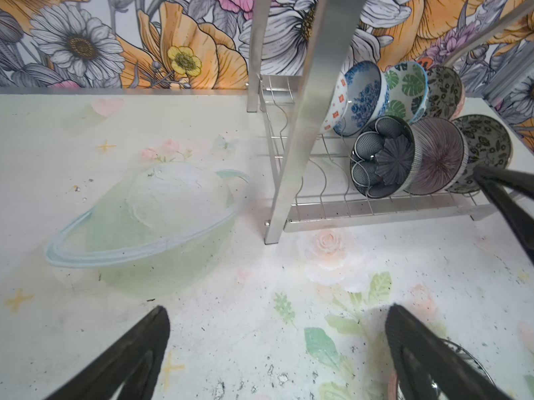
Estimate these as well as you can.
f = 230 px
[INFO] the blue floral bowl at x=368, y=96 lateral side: Right.
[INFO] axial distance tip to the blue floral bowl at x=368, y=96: 38.1cm.
